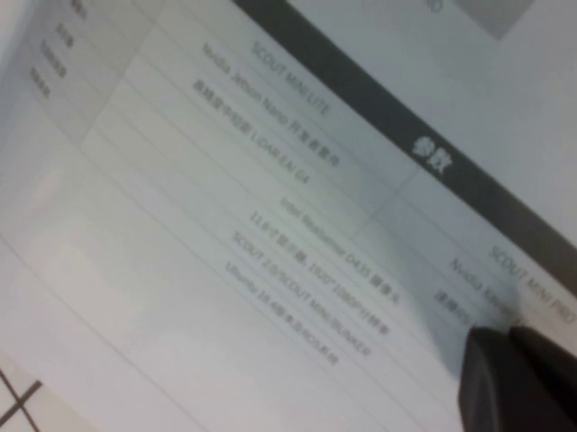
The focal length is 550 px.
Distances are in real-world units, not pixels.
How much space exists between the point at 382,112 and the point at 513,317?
5.3 cm

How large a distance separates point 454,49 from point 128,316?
0.343ft

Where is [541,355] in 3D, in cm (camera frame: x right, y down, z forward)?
(4.7, 2.4, 10.3)

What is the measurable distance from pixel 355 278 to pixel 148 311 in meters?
0.06

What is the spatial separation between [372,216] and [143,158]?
0.189 feet

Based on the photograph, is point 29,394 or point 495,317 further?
point 29,394

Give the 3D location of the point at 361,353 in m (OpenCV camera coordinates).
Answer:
(0.018, 0.030, 0.131)

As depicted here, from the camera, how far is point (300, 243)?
0.13 meters

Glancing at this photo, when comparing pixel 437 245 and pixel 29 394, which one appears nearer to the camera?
pixel 437 245

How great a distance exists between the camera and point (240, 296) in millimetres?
138

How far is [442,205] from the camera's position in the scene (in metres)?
0.12

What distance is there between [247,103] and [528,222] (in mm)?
66

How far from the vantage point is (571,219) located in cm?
11.2

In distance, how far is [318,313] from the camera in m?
0.13

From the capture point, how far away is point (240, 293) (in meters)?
0.14

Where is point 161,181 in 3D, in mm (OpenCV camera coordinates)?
(-31, -11, 135)

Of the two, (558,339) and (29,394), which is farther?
(29,394)

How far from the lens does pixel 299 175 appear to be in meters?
0.13

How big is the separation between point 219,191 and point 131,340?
2.02 inches

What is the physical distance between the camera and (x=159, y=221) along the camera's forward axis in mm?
139

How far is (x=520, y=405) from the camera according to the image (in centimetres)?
8.7
